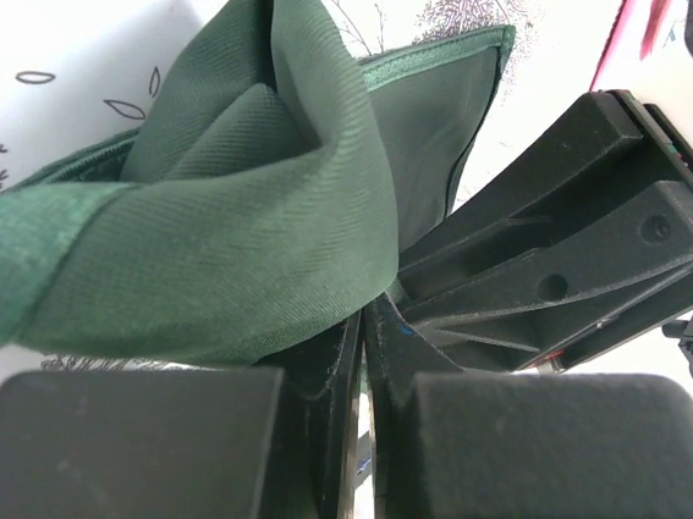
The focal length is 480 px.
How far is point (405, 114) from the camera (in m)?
0.155
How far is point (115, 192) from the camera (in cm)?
6.1
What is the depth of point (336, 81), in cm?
7.6
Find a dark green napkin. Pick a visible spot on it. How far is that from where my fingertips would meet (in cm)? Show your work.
Where the fingertips would meet: pixel (362, 288), depth ≈ 14.9 cm
Dark green napkin: pixel (212, 237), depth ≈ 6.3 cm
Forward = object depth − fingertip depth = 6.3 − 14.9 = -8.6 cm
Right of the fingertips ≈ -1.9 cm
Down from the fingertips ≈ -1.7 cm
Distance = √(forward² + right² + down²) = √((-8.6)² + (-1.9)² + (-1.7)²) = 9.0 cm
